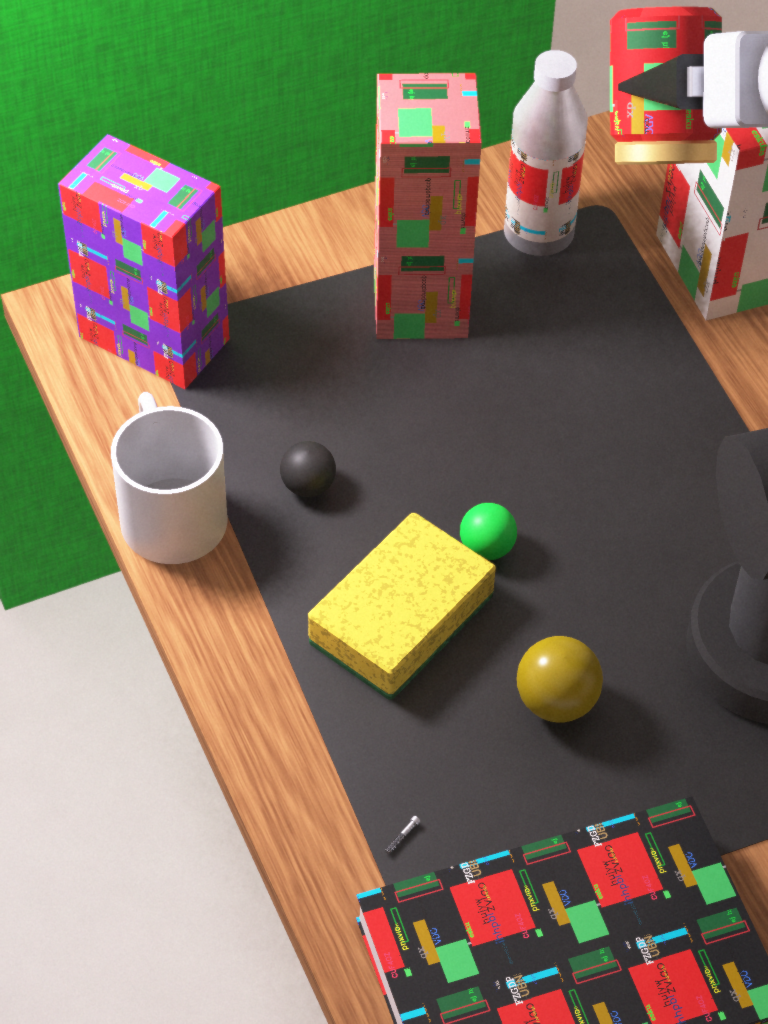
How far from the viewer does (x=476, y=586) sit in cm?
152.1

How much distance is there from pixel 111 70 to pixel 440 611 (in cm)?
66.4

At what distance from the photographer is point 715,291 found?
1.69 meters

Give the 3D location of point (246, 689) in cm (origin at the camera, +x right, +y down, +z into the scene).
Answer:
(-9.2, 11.9, 151.0)

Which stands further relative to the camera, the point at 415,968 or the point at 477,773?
the point at 477,773

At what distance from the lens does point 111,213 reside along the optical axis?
1.56 m

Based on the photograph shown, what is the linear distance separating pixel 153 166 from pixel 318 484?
0.25 m

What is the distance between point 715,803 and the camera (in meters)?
1.46

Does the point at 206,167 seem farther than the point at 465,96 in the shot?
Yes

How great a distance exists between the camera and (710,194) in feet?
5.39

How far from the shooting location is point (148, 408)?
1.56 meters

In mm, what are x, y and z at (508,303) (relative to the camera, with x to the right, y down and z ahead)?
(95, -160, 1723)

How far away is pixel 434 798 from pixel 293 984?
780 millimetres

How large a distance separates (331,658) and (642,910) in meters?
0.28

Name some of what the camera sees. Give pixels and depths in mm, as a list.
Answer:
- box (425, 204): 1585 mm
- jar (647, 118): 1476 mm

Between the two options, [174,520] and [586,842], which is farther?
[174,520]

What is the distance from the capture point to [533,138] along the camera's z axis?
1.66 m

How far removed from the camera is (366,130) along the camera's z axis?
2108 mm
